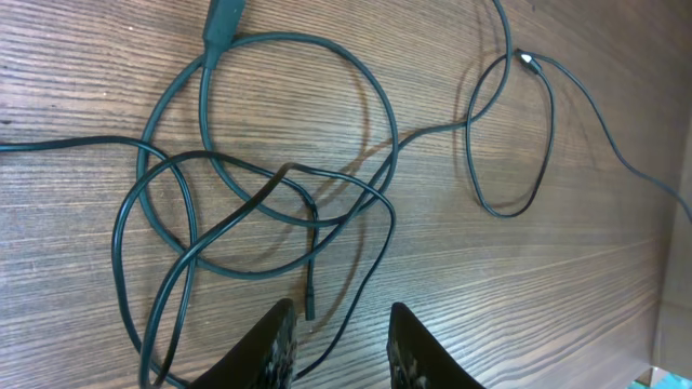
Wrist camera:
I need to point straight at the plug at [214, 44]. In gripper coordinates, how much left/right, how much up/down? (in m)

To line the gripper up with the plug at [214, 44] in its own frame, it should move 0.063 m to the left and 0.064 m up.

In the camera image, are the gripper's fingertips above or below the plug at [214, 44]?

In the camera image, the gripper's fingertips are below the plug at [214, 44].

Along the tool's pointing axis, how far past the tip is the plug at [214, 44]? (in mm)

The approach-axis offset between the TCP and the plug at [214, 44] is 113 mm.

